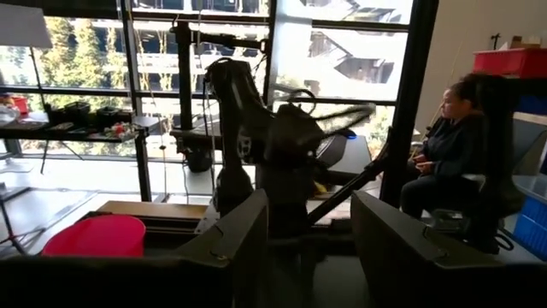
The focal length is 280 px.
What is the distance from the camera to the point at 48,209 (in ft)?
7.55

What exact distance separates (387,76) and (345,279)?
3105 millimetres

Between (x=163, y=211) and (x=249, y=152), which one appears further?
(x=163, y=211)

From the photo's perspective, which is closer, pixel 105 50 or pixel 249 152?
pixel 249 152

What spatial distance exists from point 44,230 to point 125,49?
1.92m

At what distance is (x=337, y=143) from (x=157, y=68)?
2.56 metres

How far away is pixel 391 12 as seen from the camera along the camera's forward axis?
115.99 inches

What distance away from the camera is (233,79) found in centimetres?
52.3

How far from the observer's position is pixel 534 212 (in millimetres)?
2045

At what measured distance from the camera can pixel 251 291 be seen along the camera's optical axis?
0.258ft

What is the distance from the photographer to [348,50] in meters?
3.11

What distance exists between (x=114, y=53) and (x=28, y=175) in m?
1.56

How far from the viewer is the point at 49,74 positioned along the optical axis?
2.96 meters

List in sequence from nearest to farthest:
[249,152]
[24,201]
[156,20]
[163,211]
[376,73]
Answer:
[249,152] < [163,211] < [24,201] < [156,20] < [376,73]

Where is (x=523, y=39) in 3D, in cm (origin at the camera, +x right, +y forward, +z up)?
(177.2, 196.8, 83.8)

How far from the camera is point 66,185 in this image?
8.929 feet

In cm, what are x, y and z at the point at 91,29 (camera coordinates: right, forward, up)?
(-191.1, 283.9, 131.8)

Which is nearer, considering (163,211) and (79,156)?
(163,211)

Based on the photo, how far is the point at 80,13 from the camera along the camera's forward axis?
9.009ft

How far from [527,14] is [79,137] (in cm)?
386.0

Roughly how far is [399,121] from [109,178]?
10.202 feet

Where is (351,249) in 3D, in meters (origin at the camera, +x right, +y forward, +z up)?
(0.174, 0.636, -0.213)

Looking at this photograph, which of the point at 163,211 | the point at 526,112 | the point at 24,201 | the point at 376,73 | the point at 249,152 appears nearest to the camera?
the point at 249,152
